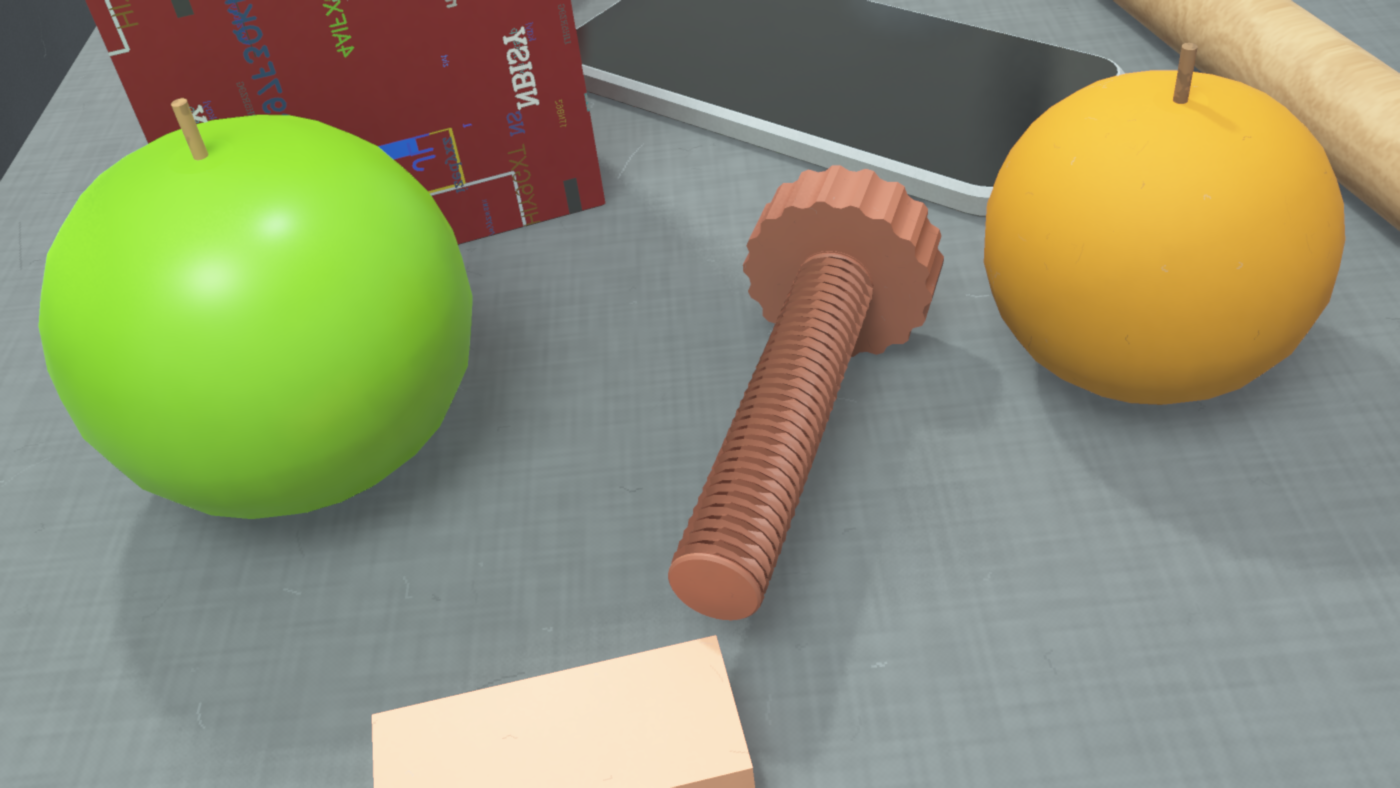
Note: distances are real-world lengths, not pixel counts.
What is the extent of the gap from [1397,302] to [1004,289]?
0.092 metres

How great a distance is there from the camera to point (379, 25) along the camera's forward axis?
27.4 cm

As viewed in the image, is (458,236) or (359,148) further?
(458,236)

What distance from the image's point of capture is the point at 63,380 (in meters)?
0.219

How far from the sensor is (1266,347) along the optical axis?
22.4 centimetres

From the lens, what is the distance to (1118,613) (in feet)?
0.716

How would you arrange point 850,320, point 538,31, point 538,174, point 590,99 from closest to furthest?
1. point 850,320
2. point 538,31
3. point 538,174
4. point 590,99

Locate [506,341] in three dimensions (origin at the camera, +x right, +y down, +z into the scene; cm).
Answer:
(-4.2, -1.1, 28.6)

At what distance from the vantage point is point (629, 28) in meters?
0.371

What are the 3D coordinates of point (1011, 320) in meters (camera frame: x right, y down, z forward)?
(0.058, -0.014, 0.243)

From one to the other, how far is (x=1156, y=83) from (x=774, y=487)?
9.9 cm

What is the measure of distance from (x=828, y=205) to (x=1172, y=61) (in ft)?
0.493

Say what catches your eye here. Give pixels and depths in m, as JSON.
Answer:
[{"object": "bolt", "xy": [783, 413], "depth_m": 0.224}]

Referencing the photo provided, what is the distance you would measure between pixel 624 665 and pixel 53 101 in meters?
0.289

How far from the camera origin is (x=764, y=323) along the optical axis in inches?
11.11

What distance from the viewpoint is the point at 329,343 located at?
0.212 meters

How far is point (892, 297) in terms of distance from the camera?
10.13 inches

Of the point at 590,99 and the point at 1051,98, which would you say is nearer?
the point at 1051,98
